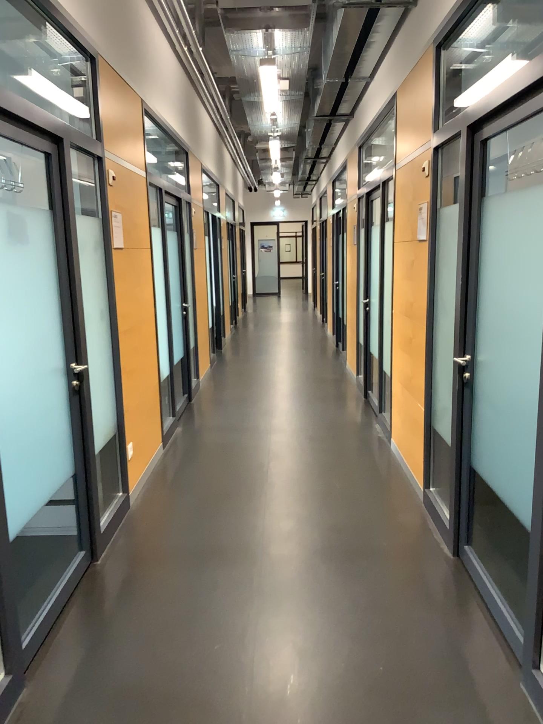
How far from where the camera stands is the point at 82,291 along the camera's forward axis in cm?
311

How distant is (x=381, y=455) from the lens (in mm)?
4480

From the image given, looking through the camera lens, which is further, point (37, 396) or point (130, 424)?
point (130, 424)

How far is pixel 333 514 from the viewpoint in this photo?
3516 millimetres

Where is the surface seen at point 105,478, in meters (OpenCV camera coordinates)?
(-0.97, 0.73, 3.54)

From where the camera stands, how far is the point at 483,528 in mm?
3334

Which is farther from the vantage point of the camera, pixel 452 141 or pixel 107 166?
pixel 107 166

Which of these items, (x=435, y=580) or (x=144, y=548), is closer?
(x=435, y=580)

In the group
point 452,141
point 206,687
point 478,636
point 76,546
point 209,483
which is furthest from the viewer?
point 209,483

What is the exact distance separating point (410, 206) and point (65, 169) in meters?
2.11

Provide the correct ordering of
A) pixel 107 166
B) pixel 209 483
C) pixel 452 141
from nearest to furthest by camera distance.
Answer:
pixel 452 141
pixel 107 166
pixel 209 483

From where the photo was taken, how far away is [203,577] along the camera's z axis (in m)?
2.88

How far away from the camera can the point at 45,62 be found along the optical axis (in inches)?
150

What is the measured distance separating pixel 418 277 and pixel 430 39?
4.54 feet

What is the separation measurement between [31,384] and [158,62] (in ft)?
11.5

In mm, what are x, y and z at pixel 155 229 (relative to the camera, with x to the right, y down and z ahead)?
(-871, -948, 4570)

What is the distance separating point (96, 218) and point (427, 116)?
6.49 feet

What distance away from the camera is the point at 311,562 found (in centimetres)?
299

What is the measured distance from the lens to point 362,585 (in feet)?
9.11

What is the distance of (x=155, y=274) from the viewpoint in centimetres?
452

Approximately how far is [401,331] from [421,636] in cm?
221

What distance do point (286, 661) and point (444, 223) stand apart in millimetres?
1997

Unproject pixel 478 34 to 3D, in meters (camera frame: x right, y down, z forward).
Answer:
(1.25, -1.93, 3.62)
